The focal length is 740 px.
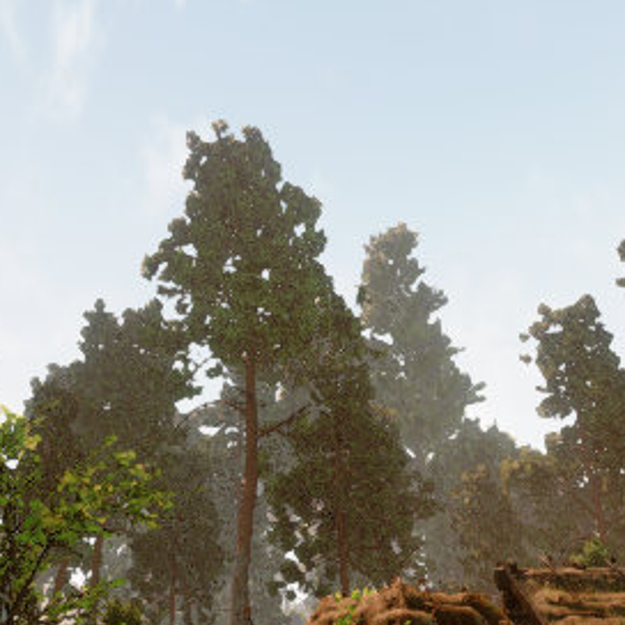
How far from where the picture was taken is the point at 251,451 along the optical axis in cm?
5997

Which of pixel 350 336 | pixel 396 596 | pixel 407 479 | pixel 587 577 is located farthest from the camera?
pixel 407 479

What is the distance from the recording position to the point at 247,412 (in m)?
61.7

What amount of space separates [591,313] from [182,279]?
35.8 meters

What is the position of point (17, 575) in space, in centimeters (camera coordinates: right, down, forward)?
(-1121, 1005, 2575)

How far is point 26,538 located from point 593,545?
101 feet

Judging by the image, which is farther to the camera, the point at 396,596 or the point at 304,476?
the point at 304,476

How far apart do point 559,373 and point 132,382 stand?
127 ft

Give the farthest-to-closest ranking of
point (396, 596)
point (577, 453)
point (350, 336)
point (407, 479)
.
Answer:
point (577, 453) > point (407, 479) > point (350, 336) > point (396, 596)

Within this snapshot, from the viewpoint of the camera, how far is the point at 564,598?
24.2 meters

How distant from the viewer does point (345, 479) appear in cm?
5856

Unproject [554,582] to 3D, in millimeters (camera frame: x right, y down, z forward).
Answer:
(7262, 8628, 25167)

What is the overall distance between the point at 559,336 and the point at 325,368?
890 inches

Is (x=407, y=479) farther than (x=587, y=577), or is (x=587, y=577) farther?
(x=407, y=479)

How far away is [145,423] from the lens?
6358 cm

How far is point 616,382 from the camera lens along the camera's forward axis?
67.4m

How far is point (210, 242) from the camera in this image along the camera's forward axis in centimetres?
6506

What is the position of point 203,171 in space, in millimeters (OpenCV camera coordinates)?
(-10603, -12905, 67959)

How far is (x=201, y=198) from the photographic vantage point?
2581 inches

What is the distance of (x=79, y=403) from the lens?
5734cm

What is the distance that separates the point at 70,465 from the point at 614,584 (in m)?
44.6

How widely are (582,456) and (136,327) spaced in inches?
1597
